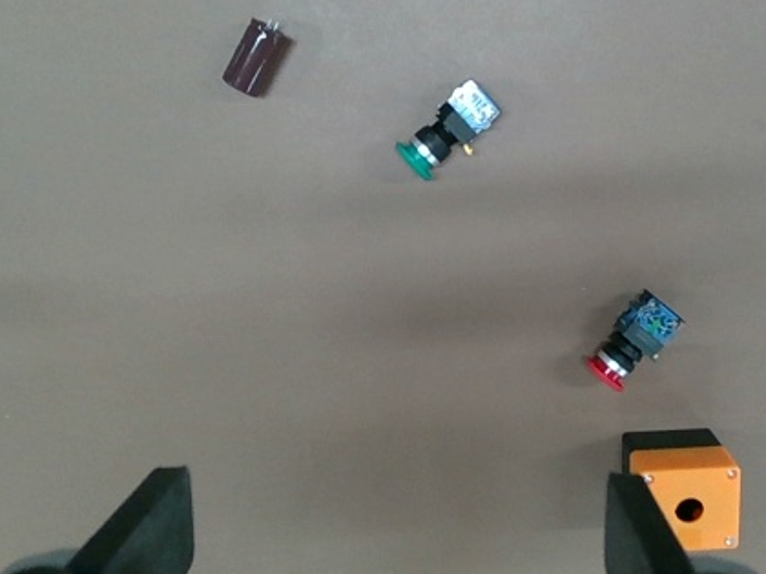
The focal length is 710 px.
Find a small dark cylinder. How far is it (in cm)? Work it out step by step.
Position in the image: (254, 57)
Opposite edges: (240, 92), (274, 23)
Size in the image = √((274 - 240)² + (92 - 23)²) = 77 px
Actual size ≈ 5.6 cm
Depth = focal length · actual size / size in the image = 710 · 5.6 / 77 = 51.6 cm
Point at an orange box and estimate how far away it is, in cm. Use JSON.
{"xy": [690, 492], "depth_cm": 53.8}
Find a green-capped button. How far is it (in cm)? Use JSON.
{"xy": [449, 128], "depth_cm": 52.2}
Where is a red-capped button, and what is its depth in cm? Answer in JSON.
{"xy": [631, 339], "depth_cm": 55.2}
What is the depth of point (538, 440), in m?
0.599
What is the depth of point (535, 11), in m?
0.527
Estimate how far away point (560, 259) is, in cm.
56.6
